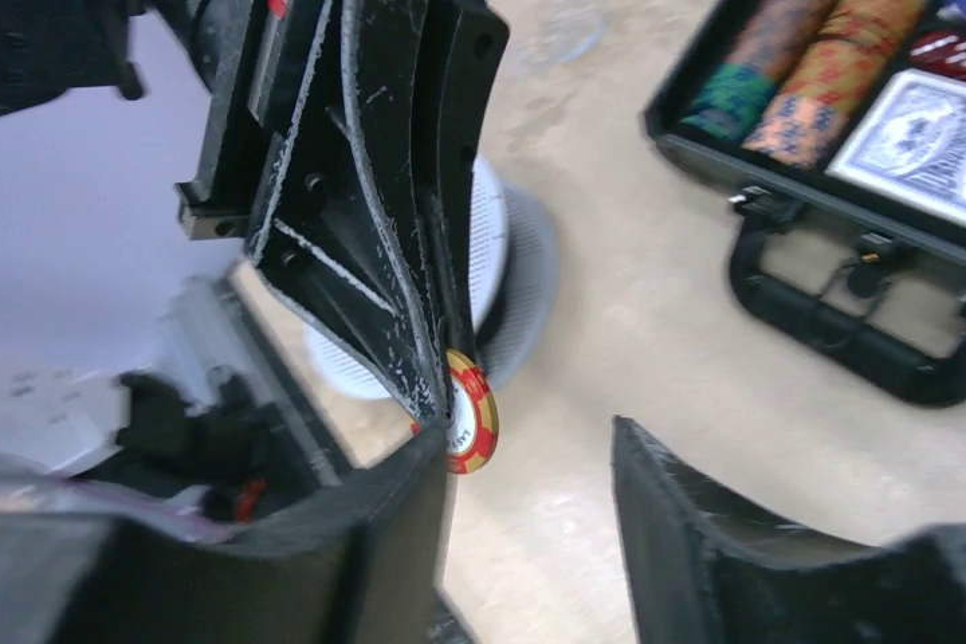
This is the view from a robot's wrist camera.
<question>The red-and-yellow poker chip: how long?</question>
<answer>1.3 inches.</answer>
